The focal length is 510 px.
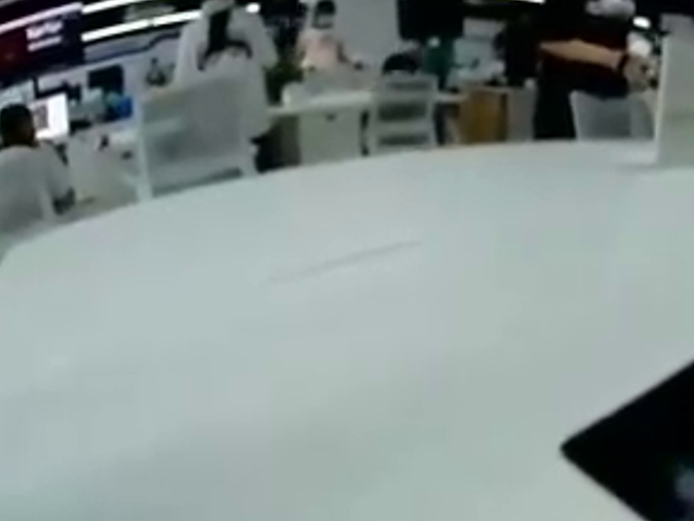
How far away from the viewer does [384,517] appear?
27.8 centimetres

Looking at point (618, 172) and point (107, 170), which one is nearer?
point (618, 172)

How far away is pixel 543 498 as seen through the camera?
27.3 cm

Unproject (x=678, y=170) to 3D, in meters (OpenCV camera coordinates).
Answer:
(0.892, -0.289, 1.194)

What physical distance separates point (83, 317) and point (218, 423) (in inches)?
13.24

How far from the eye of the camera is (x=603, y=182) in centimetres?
104.5

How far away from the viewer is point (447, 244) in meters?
0.70

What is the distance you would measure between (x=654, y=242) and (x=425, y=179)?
51.4 centimetres

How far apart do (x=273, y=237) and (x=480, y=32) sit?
405.9cm

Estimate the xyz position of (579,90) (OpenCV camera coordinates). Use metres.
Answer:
(0.802, -0.649, 1.657)

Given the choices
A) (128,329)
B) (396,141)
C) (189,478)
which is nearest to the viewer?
(189,478)

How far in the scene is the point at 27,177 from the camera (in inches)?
74.97

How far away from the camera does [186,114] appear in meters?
1.97

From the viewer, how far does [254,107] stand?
91.17 inches

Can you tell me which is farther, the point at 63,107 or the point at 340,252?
the point at 63,107

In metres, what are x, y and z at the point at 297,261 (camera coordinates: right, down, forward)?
(-0.066, 0.001, 0.684)

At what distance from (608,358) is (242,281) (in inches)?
17.31

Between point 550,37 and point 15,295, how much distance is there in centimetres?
182.3

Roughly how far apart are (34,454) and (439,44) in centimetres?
434.9

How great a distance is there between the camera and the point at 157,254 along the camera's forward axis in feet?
2.58

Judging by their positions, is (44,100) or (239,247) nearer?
(239,247)

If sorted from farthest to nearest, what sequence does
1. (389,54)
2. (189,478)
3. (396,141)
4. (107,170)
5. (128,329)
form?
(389,54), (396,141), (107,170), (128,329), (189,478)

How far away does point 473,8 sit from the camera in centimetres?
406.3
